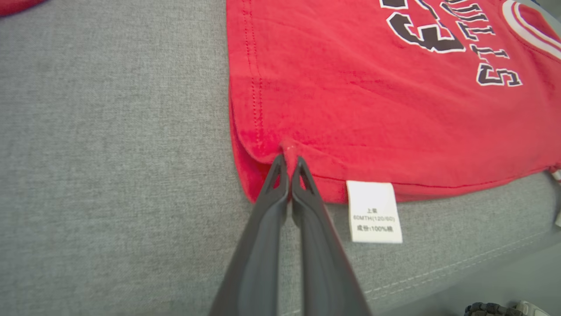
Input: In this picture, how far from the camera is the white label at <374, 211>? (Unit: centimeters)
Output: Roughly 11.5 centimeters from the viewpoint.
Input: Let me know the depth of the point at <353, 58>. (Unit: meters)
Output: It's about 0.158 meters away.
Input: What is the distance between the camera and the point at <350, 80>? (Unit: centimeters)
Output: Estimated at 15.5 centimeters.
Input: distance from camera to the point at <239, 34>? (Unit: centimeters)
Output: Approximately 14.1 centimeters.
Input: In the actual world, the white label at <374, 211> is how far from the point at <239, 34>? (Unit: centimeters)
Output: The distance is about 13.7 centimeters.
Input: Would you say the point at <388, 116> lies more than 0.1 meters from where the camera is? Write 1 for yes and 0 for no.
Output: 1
